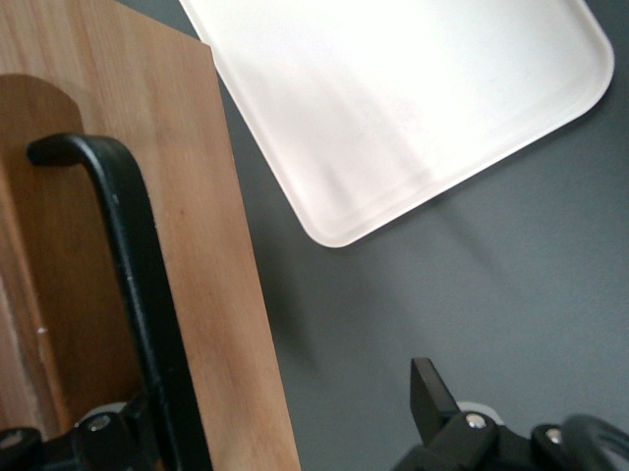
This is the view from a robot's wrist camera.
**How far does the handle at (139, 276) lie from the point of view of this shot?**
About 11.2 cm

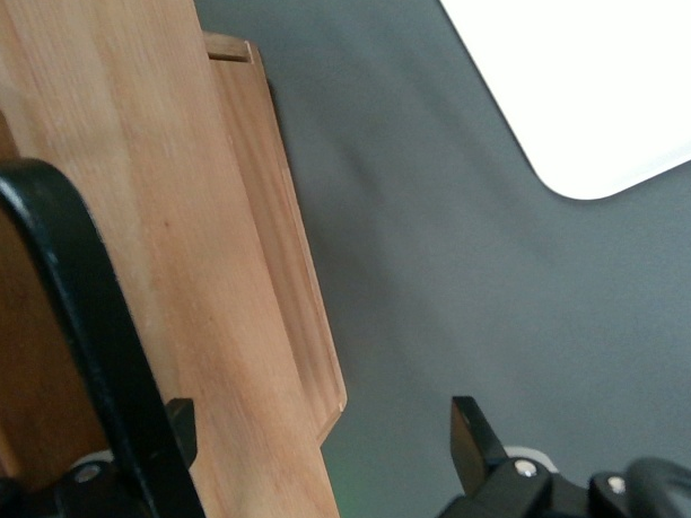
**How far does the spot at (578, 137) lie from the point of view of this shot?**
About 27.6 cm

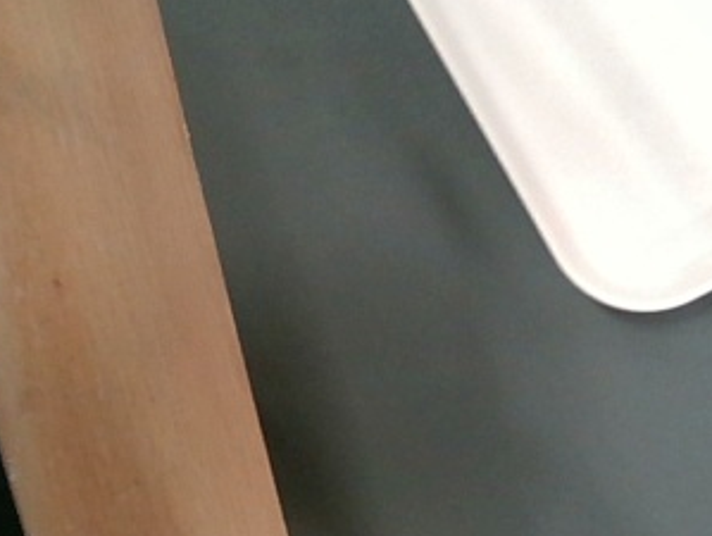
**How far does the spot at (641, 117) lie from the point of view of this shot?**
About 31.6 cm

